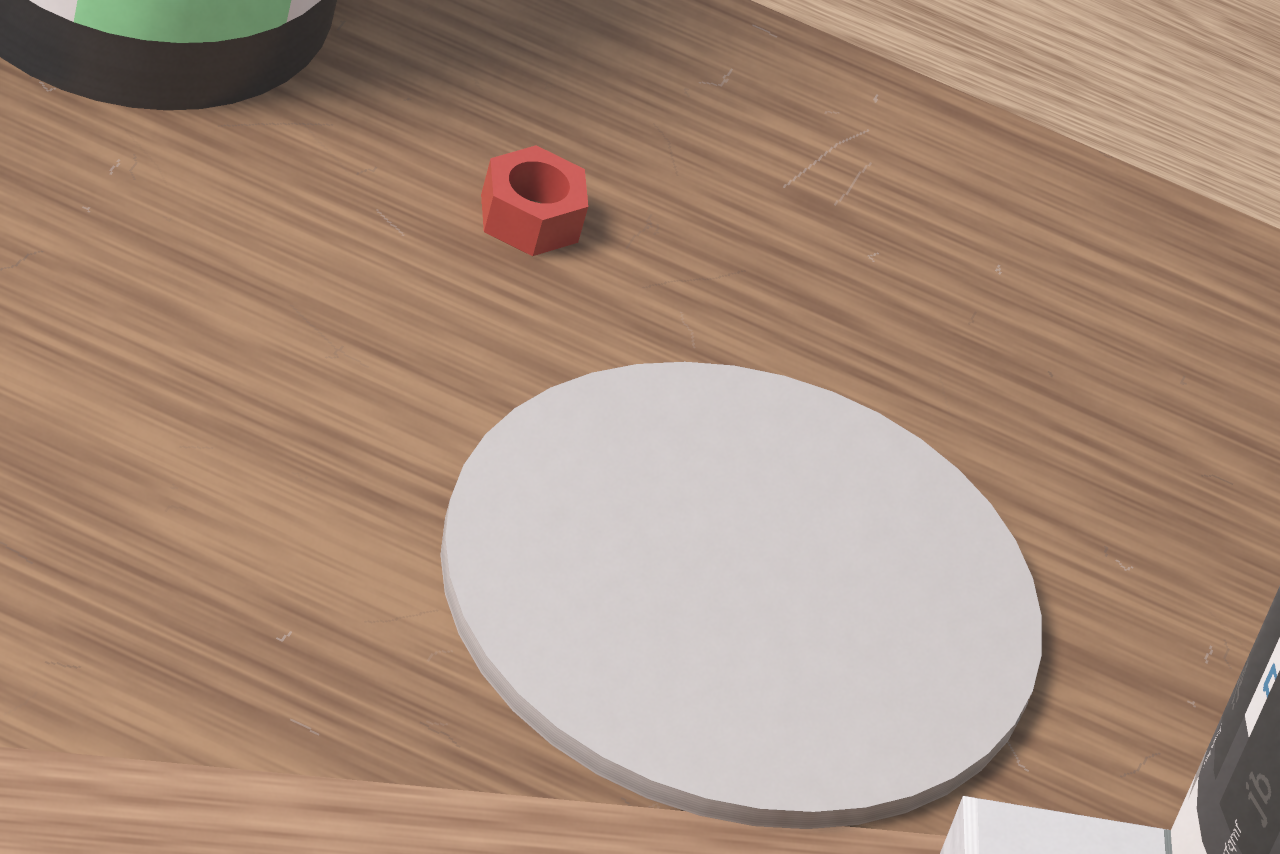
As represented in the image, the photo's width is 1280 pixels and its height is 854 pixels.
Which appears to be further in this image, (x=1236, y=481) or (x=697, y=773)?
(x=1236, y=481)

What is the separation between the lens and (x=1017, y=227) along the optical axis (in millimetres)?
844

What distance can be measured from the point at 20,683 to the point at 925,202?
0.661ft

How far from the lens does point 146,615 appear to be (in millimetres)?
736

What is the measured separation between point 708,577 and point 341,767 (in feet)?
0.236

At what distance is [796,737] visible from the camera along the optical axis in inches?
29.18

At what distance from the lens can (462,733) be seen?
733 mm

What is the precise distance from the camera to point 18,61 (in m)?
0.817

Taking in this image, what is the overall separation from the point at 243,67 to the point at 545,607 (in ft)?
0.402

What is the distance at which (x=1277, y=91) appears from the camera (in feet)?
6.638

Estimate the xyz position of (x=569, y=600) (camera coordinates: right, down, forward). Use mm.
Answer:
(-11, 27, 751)

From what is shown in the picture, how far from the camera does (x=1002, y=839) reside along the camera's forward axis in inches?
24.78

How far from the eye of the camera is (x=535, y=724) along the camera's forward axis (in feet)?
2.413

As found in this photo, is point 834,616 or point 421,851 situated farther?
point 834,616

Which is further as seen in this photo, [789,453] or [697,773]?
[789,453]

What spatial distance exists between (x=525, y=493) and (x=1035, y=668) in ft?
0.275

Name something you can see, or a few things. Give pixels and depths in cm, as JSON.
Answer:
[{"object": "nut", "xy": [541, 186], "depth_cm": 82.0}]

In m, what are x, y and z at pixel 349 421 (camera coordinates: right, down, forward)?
(-0.046, -0.001, 0.775)
